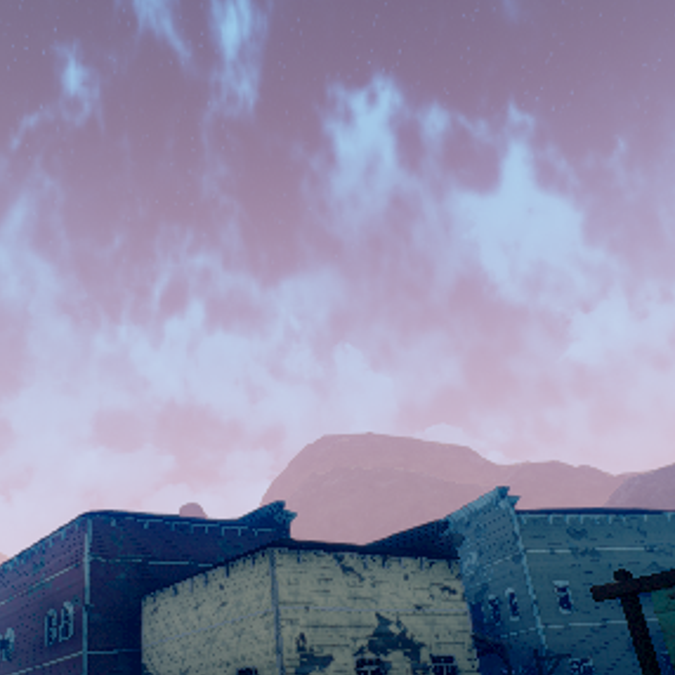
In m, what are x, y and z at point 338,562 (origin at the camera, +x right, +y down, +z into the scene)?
(-0.13, 8.65, 29.03)

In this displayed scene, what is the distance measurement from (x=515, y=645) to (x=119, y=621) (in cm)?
2294

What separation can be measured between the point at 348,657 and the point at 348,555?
12.1ft

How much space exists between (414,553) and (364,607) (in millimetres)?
3953

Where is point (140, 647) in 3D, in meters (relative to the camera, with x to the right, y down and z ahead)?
(-9.24, 14.36, 34.30)

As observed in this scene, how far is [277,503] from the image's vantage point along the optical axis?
43570mm

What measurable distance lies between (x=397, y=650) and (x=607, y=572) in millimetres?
21084

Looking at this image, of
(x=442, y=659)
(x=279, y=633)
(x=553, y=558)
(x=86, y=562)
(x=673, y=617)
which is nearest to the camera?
(x=673, y=617)

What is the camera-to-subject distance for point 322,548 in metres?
28.6

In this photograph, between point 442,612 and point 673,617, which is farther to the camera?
point 442,612

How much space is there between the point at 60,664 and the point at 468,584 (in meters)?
25.9

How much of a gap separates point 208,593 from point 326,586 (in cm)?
503

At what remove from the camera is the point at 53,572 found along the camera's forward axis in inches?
1460

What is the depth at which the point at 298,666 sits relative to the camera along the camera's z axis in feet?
85.7

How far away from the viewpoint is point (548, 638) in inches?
1666

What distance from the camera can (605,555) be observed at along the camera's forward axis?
151ft

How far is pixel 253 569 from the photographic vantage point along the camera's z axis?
27889 mm

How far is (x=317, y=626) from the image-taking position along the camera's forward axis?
27316 millimetres

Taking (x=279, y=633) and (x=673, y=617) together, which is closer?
(x=673, y=617)

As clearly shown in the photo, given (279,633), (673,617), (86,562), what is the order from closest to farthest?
(673,617) → (279,633) → (86,562)

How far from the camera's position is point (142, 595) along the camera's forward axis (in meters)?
33.4

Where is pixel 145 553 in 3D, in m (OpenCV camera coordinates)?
(-9.58, 10.64, 36.37)
